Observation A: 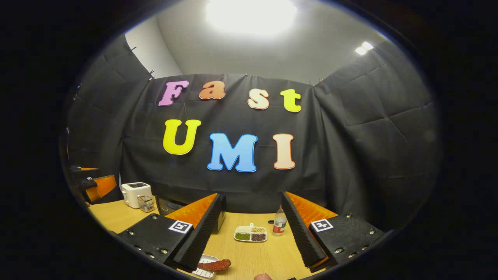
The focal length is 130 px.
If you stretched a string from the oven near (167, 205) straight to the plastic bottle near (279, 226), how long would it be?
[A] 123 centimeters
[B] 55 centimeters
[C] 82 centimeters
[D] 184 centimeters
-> B
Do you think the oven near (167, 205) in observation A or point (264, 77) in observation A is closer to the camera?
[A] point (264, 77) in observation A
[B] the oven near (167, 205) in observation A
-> B
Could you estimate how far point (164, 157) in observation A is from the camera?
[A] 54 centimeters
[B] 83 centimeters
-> B
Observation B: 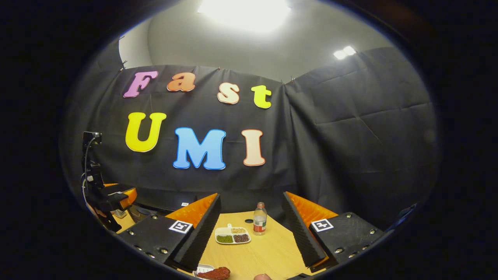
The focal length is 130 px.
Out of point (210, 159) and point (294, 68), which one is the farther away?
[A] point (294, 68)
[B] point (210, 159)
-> A
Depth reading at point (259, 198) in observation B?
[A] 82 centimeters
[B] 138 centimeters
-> A
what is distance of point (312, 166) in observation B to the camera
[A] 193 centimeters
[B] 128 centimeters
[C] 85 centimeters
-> C
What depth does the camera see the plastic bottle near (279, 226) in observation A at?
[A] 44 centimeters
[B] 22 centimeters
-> A
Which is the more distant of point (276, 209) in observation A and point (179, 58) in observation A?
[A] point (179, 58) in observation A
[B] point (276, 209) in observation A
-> A
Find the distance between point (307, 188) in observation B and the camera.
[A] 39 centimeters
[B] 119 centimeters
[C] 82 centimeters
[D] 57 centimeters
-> C
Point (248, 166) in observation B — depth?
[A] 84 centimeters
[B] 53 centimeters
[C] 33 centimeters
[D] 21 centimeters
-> A
